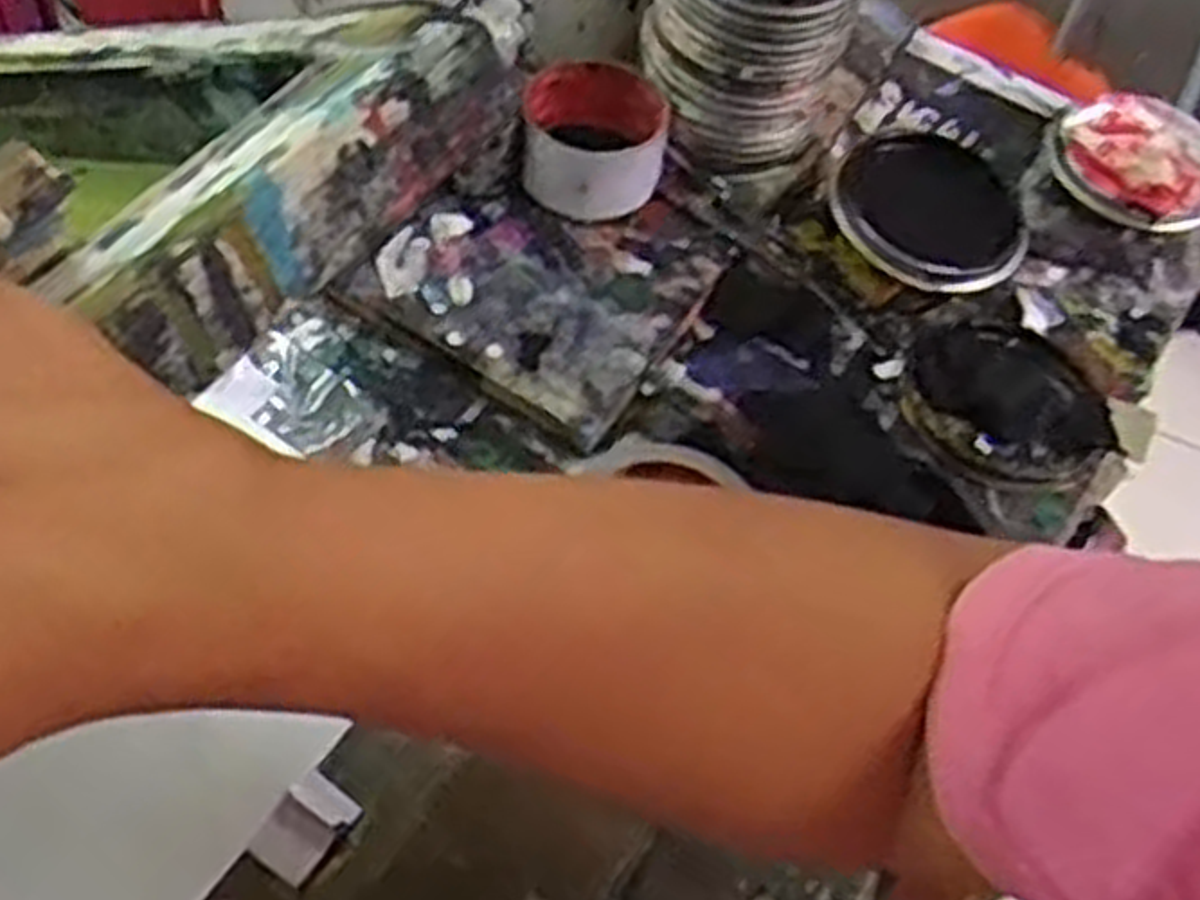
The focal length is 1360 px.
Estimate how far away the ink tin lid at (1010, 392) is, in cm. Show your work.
Opposite edges: (920, 334), (1097, 469)
Physical span ≈ 11.4 cm
Apparent span = sqrt((1097 - 920)^2 + (469 - 334)^2) = 223 px
Depth = focal length * physical span / apparent span = 1360 * 11.4 / 223 = 69.5 cm
